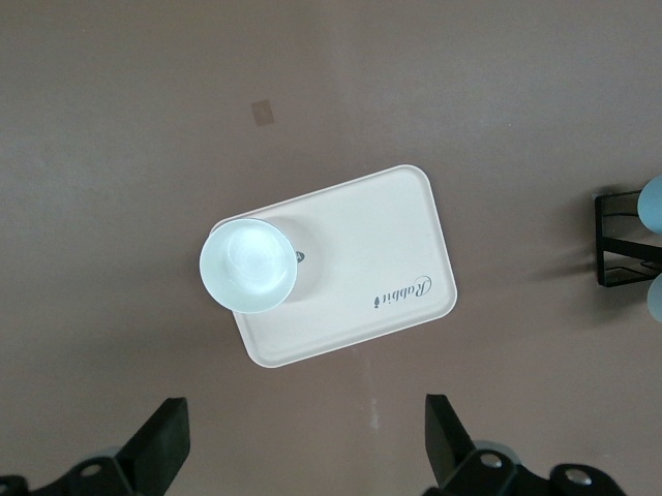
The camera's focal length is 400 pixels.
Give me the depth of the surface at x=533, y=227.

55.7 centimetres.

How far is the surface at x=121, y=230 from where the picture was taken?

53.6 centimetres.

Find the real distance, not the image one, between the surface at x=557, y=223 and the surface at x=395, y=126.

26.5 centimetres.

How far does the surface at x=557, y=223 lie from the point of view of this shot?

55.7 centimetres.

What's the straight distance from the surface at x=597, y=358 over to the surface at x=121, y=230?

70.8 centimetres.

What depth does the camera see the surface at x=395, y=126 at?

52.5 centimetres.

